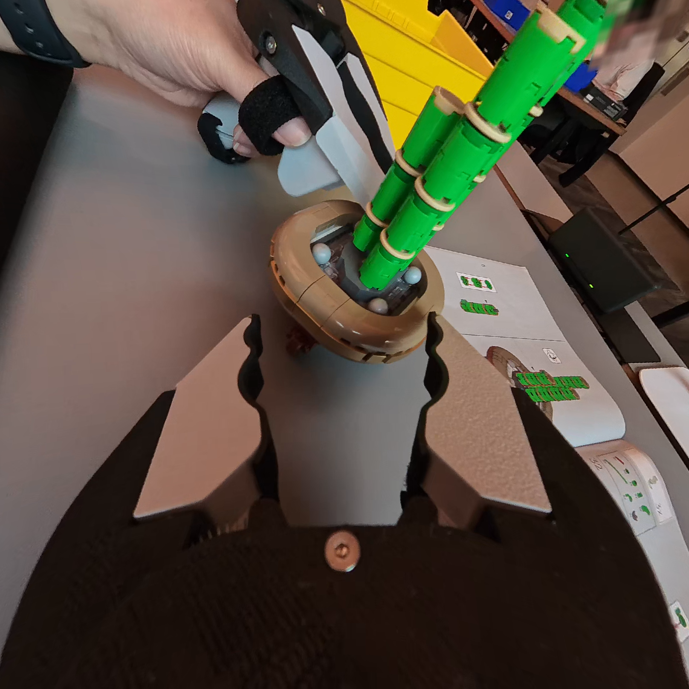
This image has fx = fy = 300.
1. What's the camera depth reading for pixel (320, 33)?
6.3in
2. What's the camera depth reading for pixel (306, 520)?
5.5in
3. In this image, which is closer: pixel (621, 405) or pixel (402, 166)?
pixel (402, 166)
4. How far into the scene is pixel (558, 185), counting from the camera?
125.9in
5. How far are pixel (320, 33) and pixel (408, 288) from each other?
5.7in
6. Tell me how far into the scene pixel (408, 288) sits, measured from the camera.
6.7in
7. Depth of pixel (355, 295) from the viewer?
6.0in
